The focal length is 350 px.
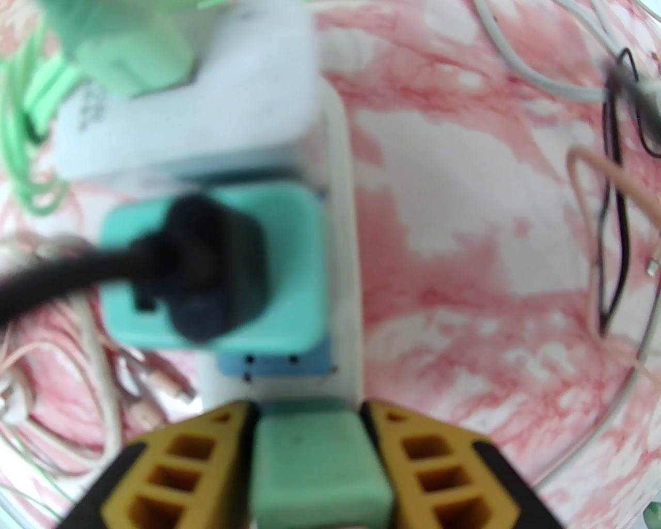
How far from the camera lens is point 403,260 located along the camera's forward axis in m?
0.12

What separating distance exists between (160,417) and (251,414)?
0.08 metres

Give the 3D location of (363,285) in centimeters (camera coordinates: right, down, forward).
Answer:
(1.9, 1.2, 12.5)

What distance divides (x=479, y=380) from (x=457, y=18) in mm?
161

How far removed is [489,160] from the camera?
4.72 inches

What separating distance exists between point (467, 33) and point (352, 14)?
5.3 cm

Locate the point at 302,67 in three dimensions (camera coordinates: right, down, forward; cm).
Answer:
(-0.1, -2.6, 4.5)

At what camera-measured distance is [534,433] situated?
4.68 inches

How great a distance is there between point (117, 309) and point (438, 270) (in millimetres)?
107

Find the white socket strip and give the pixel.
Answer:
(343, 258)

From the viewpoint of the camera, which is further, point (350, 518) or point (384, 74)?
point (384, 74)

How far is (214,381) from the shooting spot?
0.303ft

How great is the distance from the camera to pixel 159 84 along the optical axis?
4.4 centimetres

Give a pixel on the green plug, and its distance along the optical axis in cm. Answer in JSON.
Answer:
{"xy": [320, 475], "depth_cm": 5.0}

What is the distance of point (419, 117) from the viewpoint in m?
0.12

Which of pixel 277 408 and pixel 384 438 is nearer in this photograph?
pixel 384 438

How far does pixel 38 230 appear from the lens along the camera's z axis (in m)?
0.14

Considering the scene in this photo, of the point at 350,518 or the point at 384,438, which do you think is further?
the point at 384,438

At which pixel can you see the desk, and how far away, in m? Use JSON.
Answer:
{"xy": [465, 232], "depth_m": 0.121}

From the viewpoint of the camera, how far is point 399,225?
0.405 ft
